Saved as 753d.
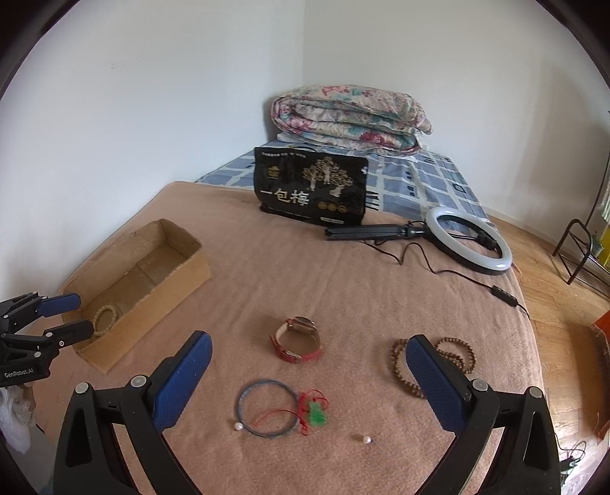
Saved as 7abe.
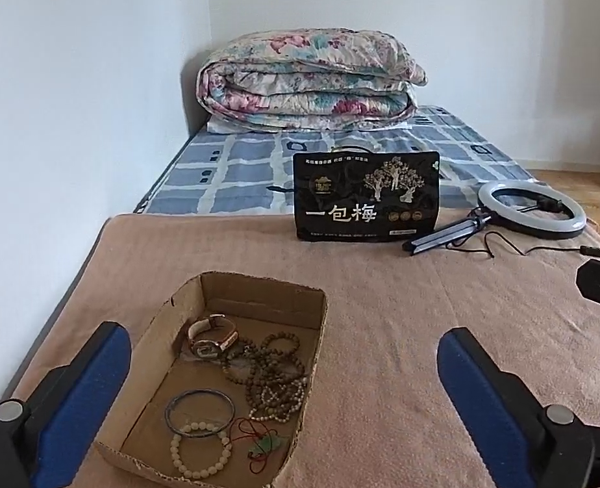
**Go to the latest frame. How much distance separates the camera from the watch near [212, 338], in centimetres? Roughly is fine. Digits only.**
46

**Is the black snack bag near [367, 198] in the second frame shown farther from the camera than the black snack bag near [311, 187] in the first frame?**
Yes

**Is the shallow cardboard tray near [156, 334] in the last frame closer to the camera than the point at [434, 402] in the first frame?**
No

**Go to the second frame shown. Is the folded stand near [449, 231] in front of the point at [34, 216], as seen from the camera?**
No

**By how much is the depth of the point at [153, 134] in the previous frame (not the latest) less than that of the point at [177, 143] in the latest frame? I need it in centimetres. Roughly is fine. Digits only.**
66

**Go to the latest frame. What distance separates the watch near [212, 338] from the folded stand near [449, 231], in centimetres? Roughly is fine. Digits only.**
42

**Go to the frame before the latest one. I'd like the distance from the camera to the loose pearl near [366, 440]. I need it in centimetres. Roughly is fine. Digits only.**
19

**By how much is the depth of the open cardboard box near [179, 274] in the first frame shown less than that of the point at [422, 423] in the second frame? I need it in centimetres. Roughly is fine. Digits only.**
7

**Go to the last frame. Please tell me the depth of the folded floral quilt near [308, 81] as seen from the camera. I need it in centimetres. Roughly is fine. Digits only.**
120

